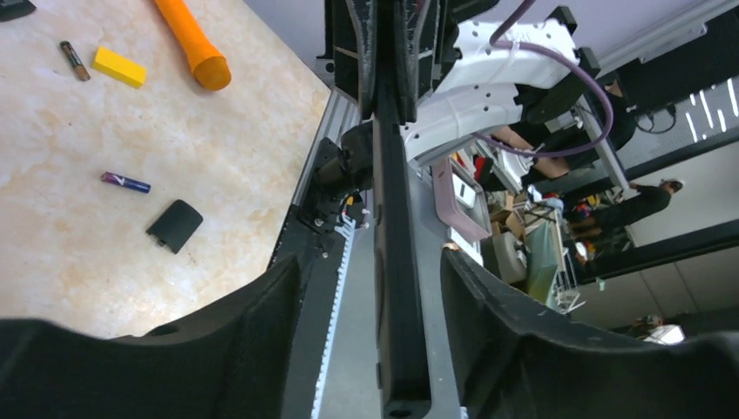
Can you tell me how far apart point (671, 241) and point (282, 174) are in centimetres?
428.3

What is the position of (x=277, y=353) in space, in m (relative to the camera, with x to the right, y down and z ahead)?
(-0.027, 0.040, 0.104)

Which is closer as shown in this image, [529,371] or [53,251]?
[529,371]

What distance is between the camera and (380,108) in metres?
0.16

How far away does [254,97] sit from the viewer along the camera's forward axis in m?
0.60

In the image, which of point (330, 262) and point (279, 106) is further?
point (279, 106)

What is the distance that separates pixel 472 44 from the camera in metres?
0.38

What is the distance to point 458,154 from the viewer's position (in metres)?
1.11

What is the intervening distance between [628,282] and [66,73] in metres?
4.40

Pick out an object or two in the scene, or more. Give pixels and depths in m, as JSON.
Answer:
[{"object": "remote", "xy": [396, 262], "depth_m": 0.106}, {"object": "yellow block", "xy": [118, 67], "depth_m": 0.429}]

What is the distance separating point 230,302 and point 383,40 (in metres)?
0.14

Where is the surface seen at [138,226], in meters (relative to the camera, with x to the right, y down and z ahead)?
(-0.249, 0.018, 0.392)

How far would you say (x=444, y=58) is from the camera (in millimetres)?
351

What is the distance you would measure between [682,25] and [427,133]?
570 millimetres

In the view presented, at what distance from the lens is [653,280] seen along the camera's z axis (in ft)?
11.72

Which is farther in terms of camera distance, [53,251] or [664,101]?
[664,101]

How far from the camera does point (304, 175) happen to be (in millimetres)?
624

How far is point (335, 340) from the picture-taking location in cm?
53.6
